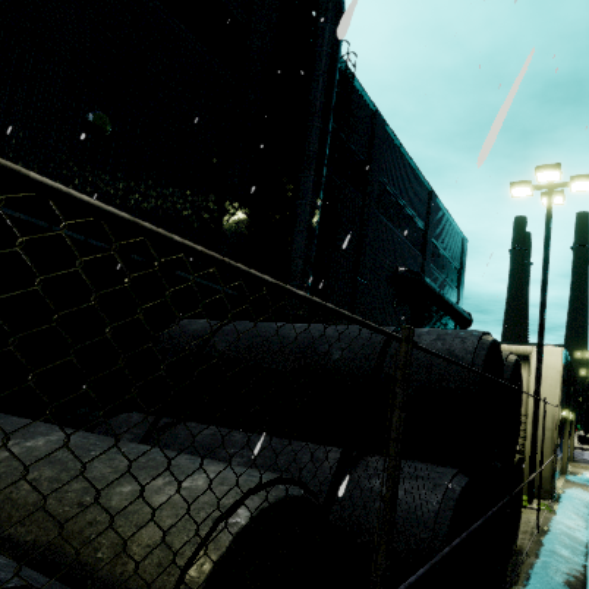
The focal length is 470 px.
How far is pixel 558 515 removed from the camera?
1172 cm

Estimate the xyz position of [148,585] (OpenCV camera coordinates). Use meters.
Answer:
(-0.41, 0.83, 1.33)

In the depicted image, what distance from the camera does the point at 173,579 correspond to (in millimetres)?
2740

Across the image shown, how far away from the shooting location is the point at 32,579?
177cm

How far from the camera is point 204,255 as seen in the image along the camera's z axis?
1469mm

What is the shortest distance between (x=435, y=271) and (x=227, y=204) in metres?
19.0

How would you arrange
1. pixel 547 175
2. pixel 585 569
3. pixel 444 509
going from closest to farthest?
pixel 444 509 → pixel 585 569 → pixel 547 175

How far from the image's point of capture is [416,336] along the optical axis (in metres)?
6.10

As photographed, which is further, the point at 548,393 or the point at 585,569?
the point at 548,393

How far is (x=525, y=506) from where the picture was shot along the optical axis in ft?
40.1

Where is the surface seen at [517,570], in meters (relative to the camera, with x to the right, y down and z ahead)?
(3.84, 4.74, 7.21)

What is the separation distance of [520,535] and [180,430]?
7828 mm

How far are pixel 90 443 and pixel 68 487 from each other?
0.76 metres

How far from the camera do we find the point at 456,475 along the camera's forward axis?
487cm

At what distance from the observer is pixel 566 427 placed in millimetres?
20333

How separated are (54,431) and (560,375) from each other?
48.0 feet

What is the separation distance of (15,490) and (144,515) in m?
1.39

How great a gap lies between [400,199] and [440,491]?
21.0 meters

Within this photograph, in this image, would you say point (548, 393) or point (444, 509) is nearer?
point (444, 509)

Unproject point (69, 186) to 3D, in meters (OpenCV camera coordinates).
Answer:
(-4.24, -2.01, 9.98)

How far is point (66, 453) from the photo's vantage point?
428 cm

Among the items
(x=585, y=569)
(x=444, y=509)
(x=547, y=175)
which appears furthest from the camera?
(x=547, y=175)

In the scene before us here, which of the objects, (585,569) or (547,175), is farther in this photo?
(547,175)
